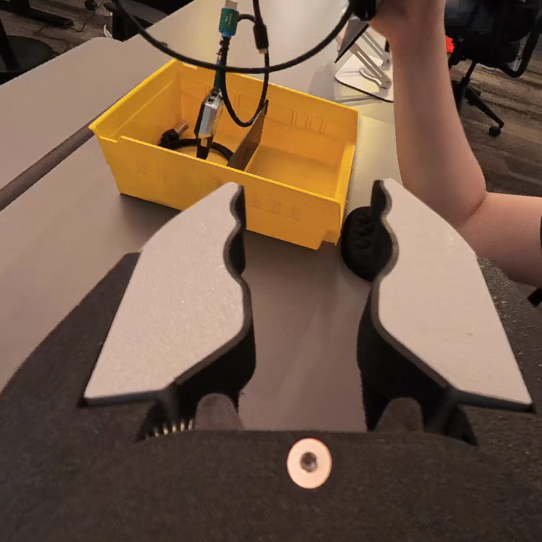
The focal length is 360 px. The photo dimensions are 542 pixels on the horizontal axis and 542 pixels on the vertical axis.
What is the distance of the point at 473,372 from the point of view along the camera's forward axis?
0.214ft

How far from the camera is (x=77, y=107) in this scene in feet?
1.853

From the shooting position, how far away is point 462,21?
4.754 feet

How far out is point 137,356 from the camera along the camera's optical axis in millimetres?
74

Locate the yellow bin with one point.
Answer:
(209, 179)

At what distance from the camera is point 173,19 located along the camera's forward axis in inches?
34.52

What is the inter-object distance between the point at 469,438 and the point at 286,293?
0.368m

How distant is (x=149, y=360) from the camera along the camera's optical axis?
0.073 metres

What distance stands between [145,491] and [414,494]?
3.4 cm

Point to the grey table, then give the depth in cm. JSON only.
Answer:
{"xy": [22, 268], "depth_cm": 40.6}

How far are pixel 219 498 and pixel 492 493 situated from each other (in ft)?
0.115

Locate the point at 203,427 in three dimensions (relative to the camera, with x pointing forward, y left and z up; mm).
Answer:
(63, 9, -23)

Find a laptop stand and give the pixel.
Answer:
(363, 66)

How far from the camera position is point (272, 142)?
0.567 metres

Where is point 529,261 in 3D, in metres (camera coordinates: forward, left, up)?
(0.381, -0.295, 0.013)

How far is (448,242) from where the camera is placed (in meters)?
0.092

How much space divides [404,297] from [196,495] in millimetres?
52
